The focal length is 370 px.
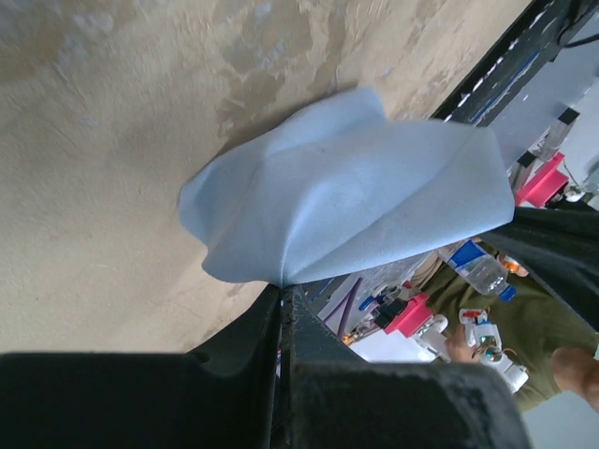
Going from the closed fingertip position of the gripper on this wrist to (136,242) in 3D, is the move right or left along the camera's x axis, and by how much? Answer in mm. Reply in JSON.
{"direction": "left", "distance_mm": 71}

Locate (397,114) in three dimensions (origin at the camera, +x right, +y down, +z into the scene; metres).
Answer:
(0.067, -0.081, 0.261)

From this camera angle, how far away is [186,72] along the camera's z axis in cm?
12.7

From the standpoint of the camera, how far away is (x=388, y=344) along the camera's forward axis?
1100mm

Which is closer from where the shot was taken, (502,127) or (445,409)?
(445,409)

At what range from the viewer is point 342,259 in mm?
134

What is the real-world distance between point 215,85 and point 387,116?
0.15 metres

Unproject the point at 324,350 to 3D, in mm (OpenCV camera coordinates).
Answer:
(4, 27, 79)

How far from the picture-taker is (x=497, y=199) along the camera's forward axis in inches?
5.56

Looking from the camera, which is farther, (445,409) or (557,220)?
(557,220)

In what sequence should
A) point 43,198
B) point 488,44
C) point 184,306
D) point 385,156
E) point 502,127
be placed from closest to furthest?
point 43,198 → point 385,156 → point 184,306 → point 488,44 → point 502,127

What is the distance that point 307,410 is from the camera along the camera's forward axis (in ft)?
0.10

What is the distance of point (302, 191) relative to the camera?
13.7cm

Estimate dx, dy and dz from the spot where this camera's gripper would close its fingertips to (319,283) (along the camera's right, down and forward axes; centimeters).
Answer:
(2.5, 3.8, 26.1)

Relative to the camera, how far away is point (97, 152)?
125 mm

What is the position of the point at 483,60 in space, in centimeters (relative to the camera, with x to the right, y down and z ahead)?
(15.1, -14.1, 30.4)

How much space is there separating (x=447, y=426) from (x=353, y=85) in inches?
7.73

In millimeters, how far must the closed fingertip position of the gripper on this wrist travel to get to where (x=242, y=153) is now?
60

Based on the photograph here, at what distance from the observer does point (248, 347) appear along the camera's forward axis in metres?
0.08

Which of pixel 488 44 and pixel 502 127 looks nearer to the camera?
pixel 488 44

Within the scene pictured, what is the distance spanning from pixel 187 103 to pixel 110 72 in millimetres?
30

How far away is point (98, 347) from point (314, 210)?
0.520 ft

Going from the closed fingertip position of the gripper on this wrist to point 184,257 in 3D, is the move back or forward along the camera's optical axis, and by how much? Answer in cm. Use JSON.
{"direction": "forward", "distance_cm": 5.8}

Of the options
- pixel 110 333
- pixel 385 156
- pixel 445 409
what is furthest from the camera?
pixel 110 333

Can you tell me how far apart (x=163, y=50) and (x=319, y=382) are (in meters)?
0.12

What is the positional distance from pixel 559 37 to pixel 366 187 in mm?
373

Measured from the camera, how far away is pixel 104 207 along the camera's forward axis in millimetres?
143
